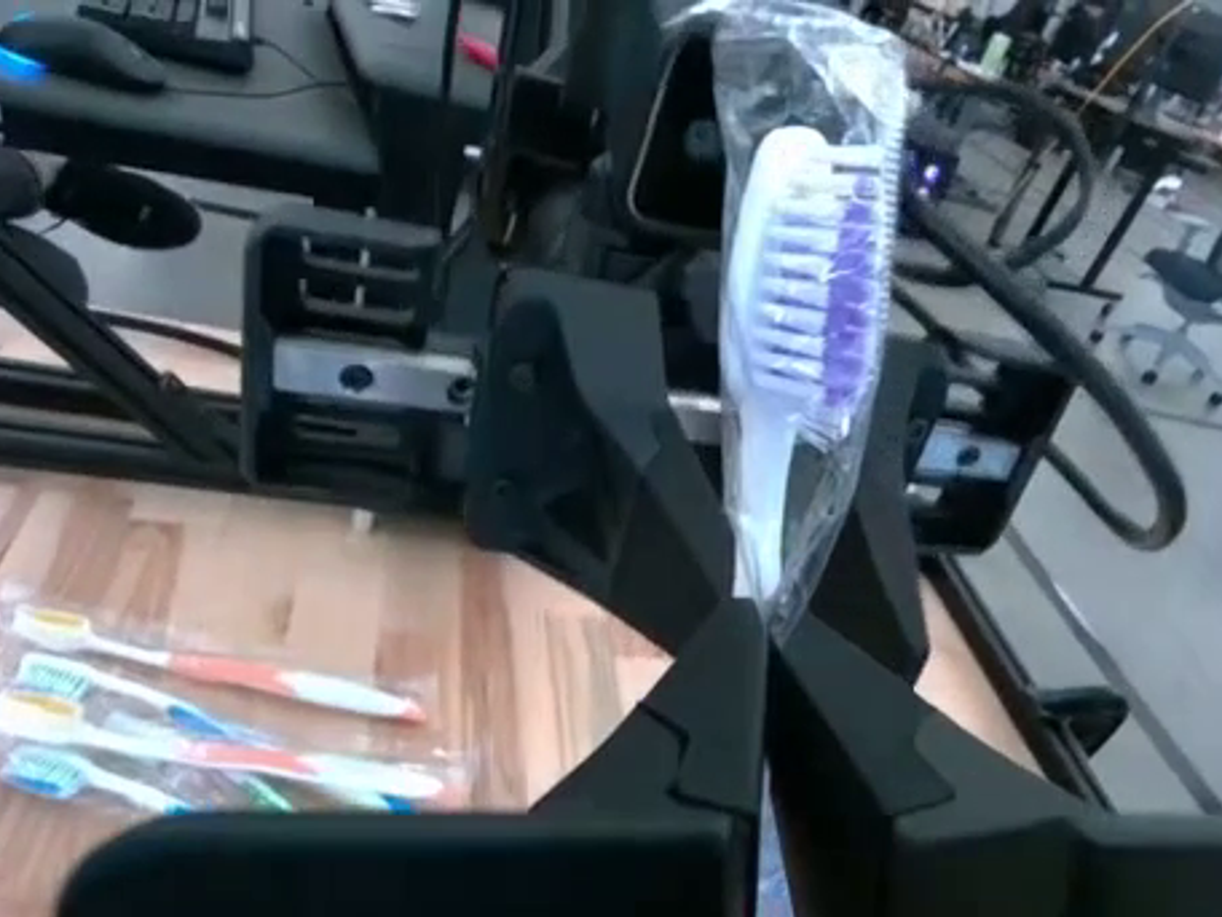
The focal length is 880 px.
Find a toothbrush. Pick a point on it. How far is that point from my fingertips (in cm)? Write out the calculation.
Where the fingertips would meet: at (763, 633), depth ≈ 10.9 cm
Toothbrush: at (810, 296), depth ≈ 10.7 cm
Ahead = object depth − fingertip depth = 10.7 − 10.9 = -0.2 cm
Right of the fingertips ≈ 0.6 cm
Down from the fingertips ≈ -4.2 cm
Straight-line distance = √(ahead² + right² + down²) = √((-0.2)² + 0.6² + (-4.2)²) = 4.2 cm
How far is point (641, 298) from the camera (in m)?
0.161
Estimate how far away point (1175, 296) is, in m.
4.001
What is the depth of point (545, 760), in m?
0.433
